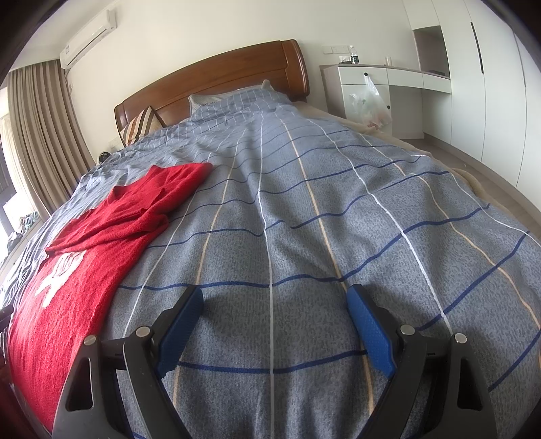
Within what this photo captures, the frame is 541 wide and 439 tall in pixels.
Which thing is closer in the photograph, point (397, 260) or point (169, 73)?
point (397, 260)

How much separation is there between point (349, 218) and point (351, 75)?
150.7cm

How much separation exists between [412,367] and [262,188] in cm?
18.7

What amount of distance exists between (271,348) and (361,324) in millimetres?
42

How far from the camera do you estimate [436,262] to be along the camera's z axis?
0.261 feet

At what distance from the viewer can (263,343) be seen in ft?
0.28

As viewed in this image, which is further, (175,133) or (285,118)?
(175,133)

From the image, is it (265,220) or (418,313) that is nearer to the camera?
(418,313)

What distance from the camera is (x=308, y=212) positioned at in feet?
0.51

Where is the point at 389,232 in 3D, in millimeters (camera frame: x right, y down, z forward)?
(67, 0, 107)

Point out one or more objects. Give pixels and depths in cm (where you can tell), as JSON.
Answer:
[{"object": "sweater", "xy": [91, 257]}, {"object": "hanging plastic bag", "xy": [372, 101], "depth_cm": 112.5}, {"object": "wooden headboard", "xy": [216, 78], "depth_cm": 129.6}, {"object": "white desk", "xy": [382, 81], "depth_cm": 105.3}]

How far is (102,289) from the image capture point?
124 mm

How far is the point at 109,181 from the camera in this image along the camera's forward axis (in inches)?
25.13

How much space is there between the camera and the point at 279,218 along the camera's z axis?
15.8 cm

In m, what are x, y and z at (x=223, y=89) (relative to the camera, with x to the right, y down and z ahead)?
(-0.398, -1.153, 1.350)

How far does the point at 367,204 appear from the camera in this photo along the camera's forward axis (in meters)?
0.13

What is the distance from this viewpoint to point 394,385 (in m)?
0.04
